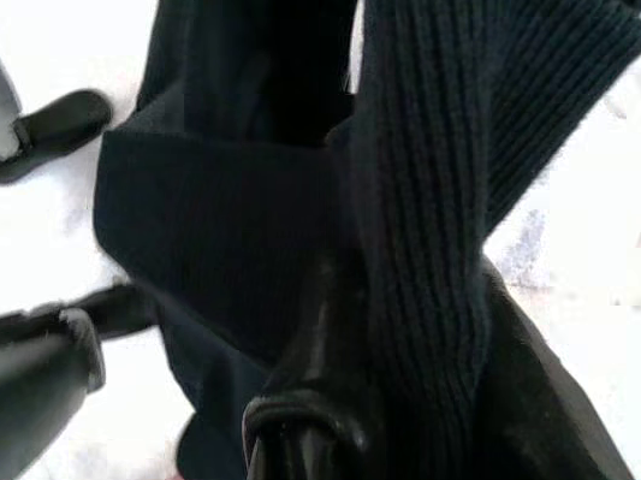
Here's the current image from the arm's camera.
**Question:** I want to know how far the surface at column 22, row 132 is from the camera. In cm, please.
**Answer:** 61.2 centimeters

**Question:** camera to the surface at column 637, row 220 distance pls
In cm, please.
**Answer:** 82.5 centimeters

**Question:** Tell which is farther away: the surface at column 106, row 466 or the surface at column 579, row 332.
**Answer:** the surface at column 579, row 332

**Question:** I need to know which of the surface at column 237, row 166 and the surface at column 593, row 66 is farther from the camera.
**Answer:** the surface at column 237, row 166

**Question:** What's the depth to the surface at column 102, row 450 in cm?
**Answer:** 70.2 centimeters

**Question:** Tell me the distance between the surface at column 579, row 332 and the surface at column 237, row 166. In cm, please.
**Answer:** 84.8 centimeters

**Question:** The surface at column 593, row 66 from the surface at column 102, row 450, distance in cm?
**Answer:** 80.0 centimeters

